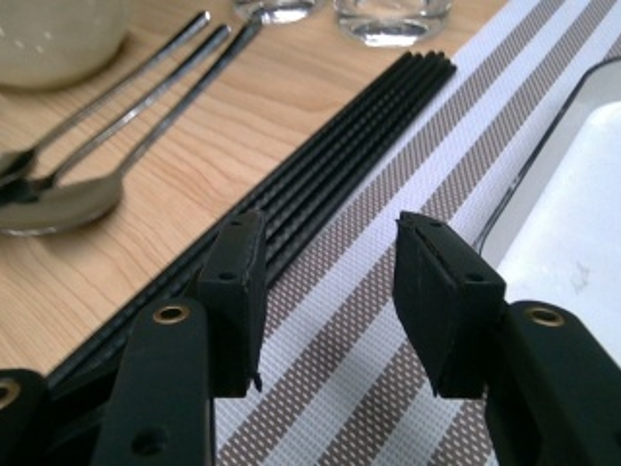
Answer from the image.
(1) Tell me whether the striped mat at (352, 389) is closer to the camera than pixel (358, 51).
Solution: yes
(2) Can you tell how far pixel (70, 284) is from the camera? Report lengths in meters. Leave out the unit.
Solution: 0.15
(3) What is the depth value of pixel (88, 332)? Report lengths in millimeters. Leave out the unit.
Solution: 141
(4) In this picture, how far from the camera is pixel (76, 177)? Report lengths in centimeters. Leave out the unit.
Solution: 19
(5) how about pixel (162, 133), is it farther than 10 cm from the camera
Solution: yes
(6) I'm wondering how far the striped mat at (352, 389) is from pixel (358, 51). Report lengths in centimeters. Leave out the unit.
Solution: 18
